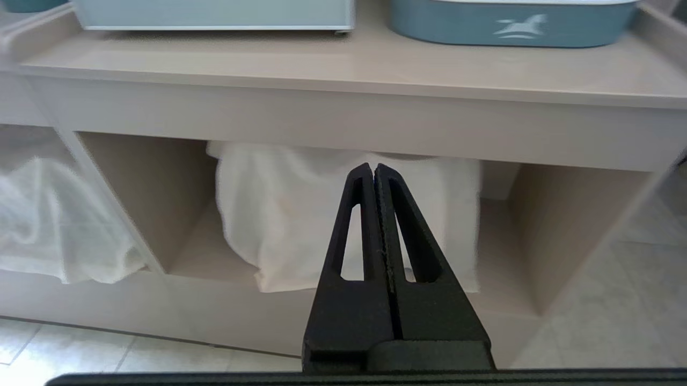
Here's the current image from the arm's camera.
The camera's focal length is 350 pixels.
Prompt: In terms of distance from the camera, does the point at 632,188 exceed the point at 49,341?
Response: nope

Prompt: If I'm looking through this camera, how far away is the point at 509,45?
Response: around 0.474 m

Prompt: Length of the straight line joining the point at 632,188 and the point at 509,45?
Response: around 0.266 m

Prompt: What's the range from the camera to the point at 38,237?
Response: around 0.816 m

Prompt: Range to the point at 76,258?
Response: around 0.803 m

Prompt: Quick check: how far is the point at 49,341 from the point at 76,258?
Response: around 0.522 m

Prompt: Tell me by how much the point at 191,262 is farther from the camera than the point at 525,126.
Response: around 0.395 m

